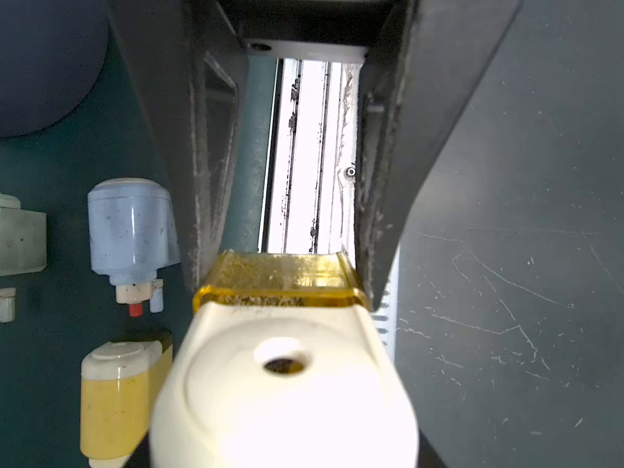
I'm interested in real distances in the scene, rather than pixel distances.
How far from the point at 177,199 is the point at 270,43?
0.181 ft

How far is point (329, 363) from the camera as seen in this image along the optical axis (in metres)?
0.066

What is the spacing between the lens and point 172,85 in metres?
0.076

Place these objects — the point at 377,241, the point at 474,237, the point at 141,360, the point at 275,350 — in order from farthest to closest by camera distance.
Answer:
the point at 474,237, the point at 141,360, the point at 377,241, the point at 275,350

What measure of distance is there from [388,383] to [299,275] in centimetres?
3.5

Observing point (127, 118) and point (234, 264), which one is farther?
point (127, 118)

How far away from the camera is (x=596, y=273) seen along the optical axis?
1.216 feet

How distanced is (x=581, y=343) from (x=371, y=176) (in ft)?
1.238

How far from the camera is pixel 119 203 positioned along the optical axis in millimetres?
228

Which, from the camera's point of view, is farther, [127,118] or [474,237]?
[474,237]

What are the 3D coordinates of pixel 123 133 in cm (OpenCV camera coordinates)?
(-18.2, -9.0, 31.2)

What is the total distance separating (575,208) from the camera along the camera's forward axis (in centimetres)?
37.1

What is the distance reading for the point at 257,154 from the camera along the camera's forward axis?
0.333m

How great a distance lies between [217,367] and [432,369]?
321 millimetres

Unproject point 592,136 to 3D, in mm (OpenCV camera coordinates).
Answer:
(283, -94, 378)

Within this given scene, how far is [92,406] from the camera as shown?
0.224 meters

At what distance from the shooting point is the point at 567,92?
1.235 ft

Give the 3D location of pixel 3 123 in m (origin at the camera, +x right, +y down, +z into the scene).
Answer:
(-0.261, -0.087, 0.265)

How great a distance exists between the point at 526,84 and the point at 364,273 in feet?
1.213

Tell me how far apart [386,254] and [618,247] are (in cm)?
39.5

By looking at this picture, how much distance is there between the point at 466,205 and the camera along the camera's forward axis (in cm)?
35.5

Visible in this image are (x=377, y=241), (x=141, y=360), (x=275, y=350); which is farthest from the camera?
(x=141, y=360)

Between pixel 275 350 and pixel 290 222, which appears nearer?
pixel 275 350
